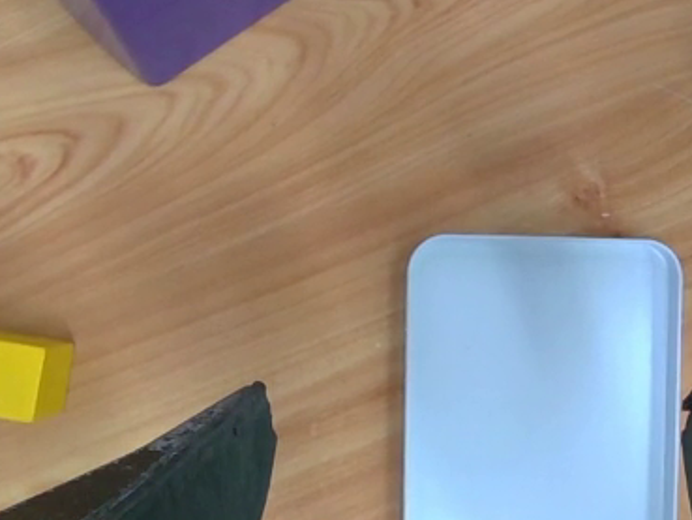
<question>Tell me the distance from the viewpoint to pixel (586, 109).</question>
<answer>29.6cm.</answer>
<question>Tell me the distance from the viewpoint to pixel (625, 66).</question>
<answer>29.6cm.</answer>
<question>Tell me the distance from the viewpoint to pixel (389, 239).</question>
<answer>29.8cm.</answer>
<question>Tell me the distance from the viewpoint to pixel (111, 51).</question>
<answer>29.4cm.</answer>
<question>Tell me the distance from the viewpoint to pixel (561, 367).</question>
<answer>29.2cm.</answer>
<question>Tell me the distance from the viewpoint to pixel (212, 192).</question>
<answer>30.1cm.</answer>
